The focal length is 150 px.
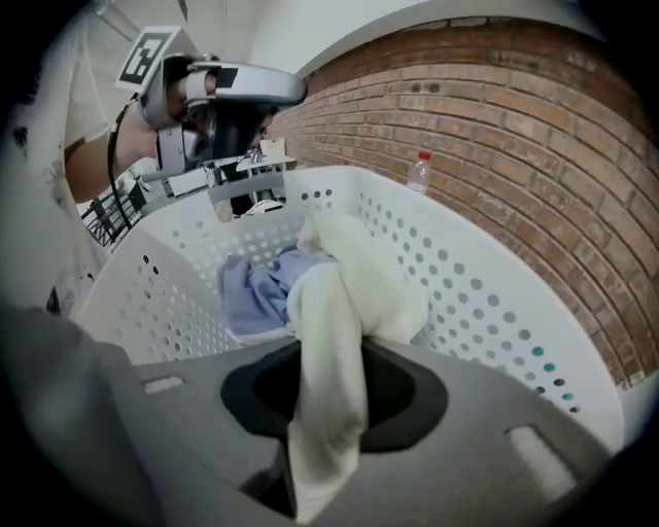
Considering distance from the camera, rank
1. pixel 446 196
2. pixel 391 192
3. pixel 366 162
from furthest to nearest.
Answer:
pixel 366 162
pixel 446 196
pixel 391 192

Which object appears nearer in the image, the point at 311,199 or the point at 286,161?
the point at 311,199

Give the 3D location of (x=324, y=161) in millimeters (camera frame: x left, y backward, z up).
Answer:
(54, -991, 703)

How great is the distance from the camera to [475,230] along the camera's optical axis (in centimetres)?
8.0

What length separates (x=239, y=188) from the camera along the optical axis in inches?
5.77

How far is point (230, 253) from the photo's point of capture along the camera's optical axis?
169 mm

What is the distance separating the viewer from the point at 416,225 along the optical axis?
12.3 cm

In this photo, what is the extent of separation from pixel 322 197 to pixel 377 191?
0.066 meters

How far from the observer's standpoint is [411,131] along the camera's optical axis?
418 millimetres

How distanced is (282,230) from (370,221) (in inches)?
4.15

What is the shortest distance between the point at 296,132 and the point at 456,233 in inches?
67.54

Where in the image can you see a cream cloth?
[340, 300]

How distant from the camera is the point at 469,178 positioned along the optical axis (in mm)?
333

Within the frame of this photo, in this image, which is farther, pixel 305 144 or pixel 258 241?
pixel 305 144

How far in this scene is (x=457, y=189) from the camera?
37.8cm

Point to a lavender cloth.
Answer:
(257, 289)

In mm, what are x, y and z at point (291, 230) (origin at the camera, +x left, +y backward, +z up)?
(50, -187, 38)

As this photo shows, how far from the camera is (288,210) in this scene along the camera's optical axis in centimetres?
17.6

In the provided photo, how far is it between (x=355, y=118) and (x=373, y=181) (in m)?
0.755
